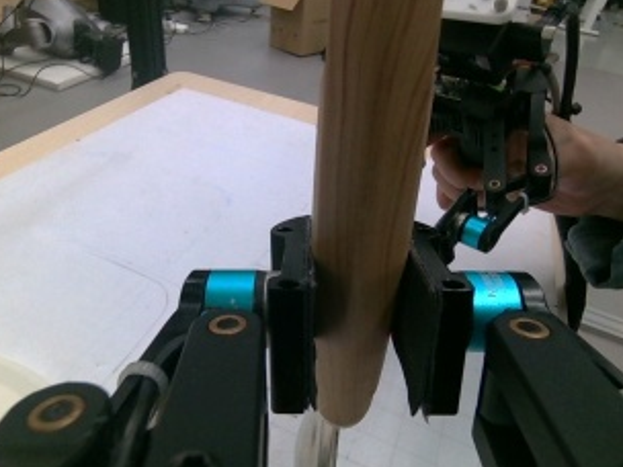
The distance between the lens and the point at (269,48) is 2.913 m.
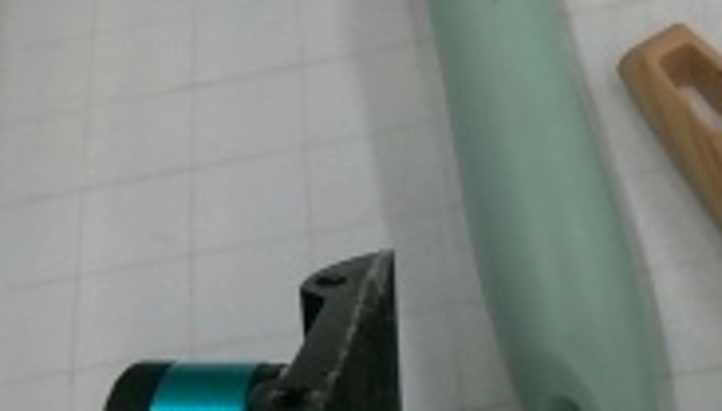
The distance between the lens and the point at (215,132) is 0.183 m.
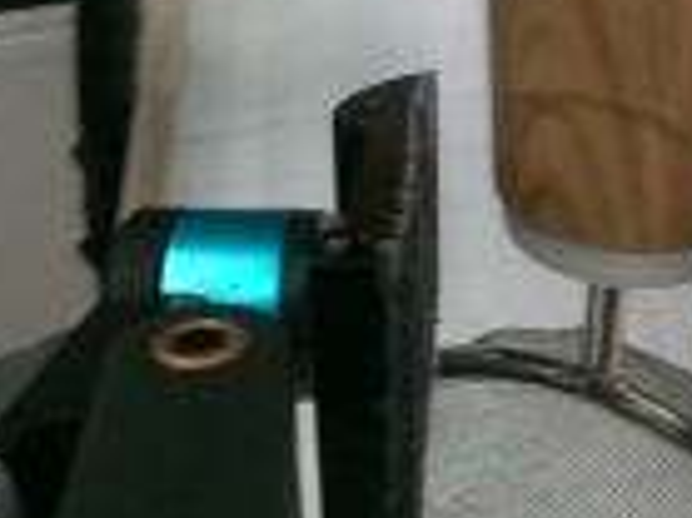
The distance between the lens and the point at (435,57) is 0.310 m.
